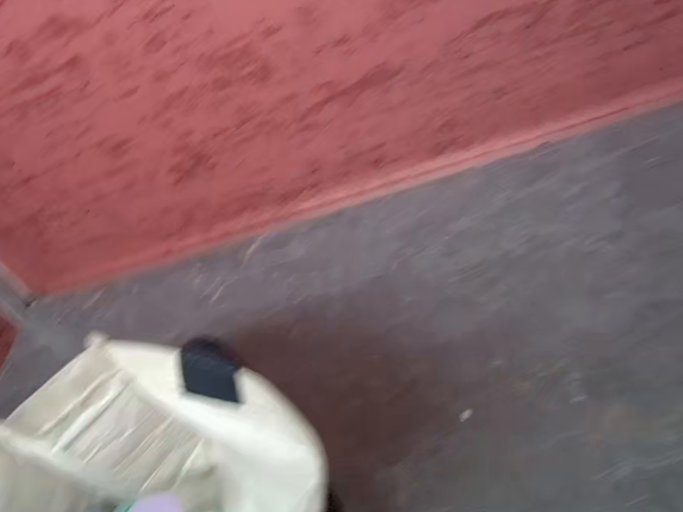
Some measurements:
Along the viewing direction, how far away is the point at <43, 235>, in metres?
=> 0.754 metres
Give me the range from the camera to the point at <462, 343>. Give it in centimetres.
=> 48.8 centimetres
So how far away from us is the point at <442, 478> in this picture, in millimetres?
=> 417 millimetres
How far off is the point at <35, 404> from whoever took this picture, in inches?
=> 12.2 inches
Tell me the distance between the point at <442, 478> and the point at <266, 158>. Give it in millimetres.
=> 405 millimetres
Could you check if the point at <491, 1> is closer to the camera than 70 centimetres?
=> yes
